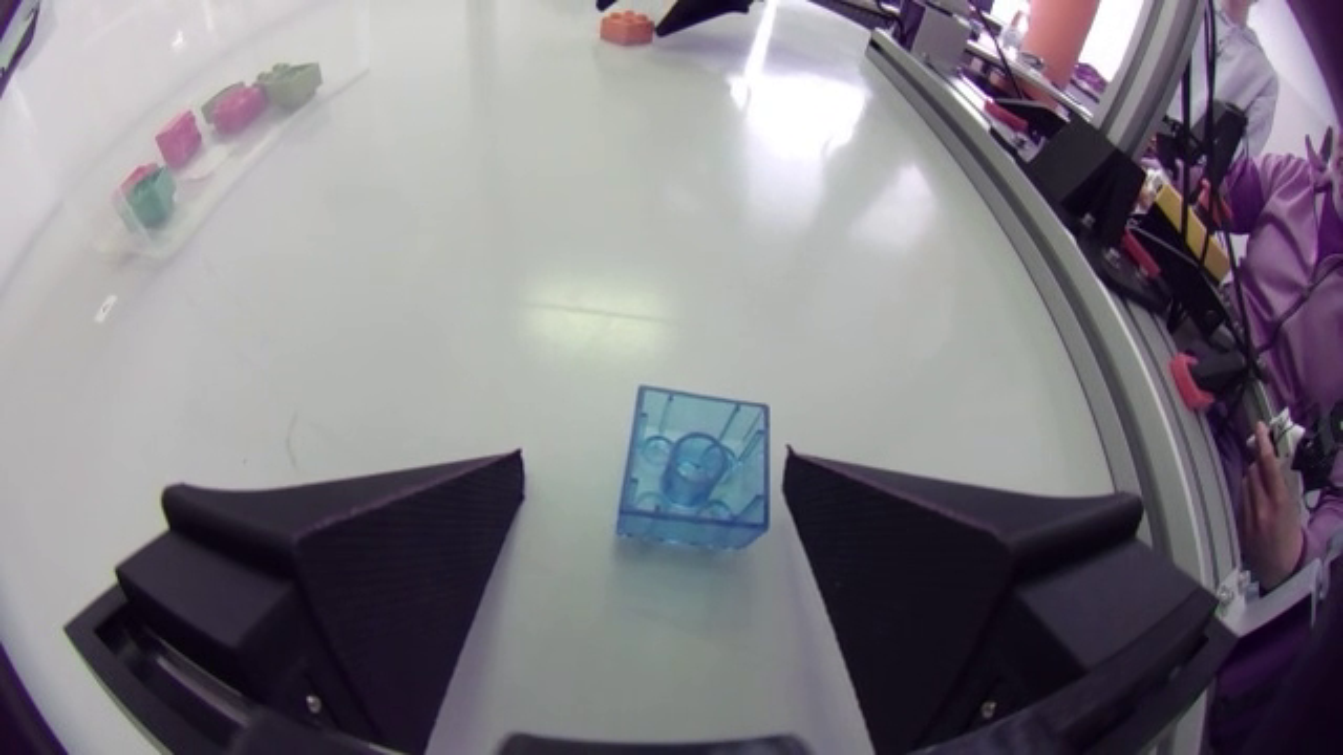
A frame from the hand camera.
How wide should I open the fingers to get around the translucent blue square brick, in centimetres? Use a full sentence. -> Width-wise, the translucent blue square brick comes in at 3.3 centimetres.
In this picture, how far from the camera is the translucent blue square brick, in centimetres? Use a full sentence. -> The depth of the translucent blue square brick is 10.8 centimetres.
